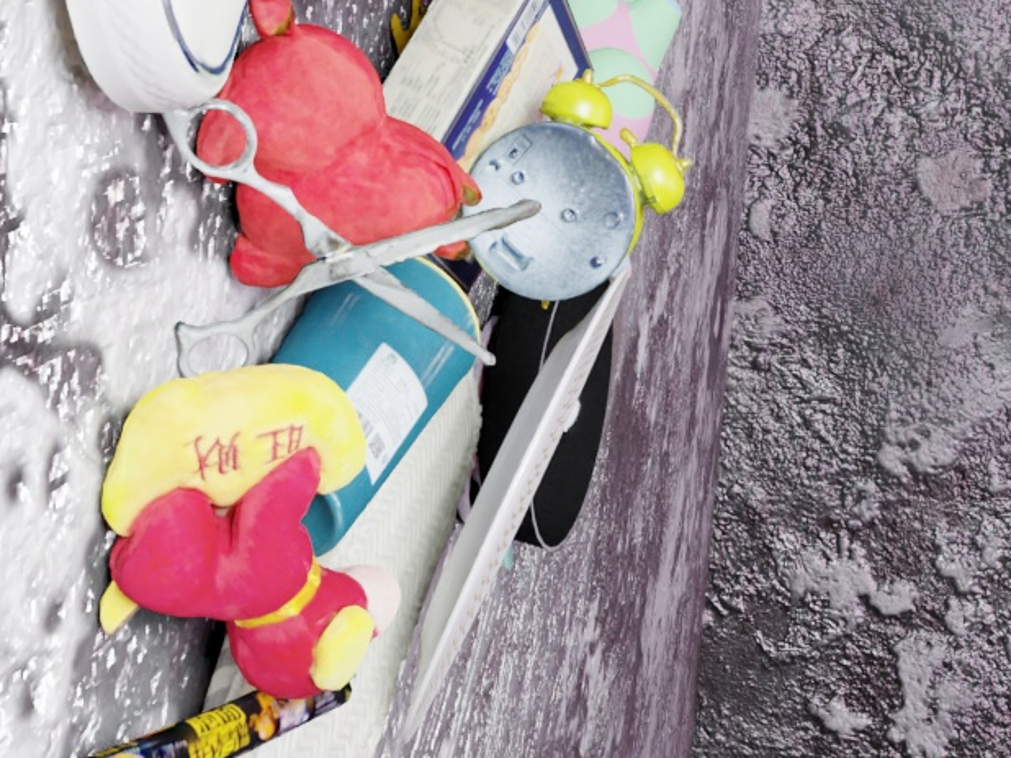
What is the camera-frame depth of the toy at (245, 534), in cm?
52.0
